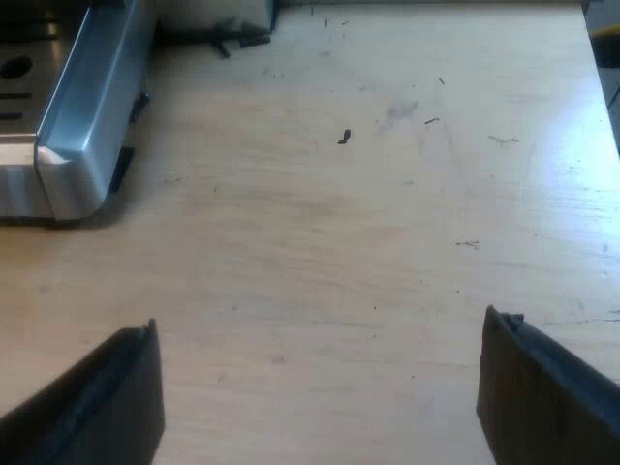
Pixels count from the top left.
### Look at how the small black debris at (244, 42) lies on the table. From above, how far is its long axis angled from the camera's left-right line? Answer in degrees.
7

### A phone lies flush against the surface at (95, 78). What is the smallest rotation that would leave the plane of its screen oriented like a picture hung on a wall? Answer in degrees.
79

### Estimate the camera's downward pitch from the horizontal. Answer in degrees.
56

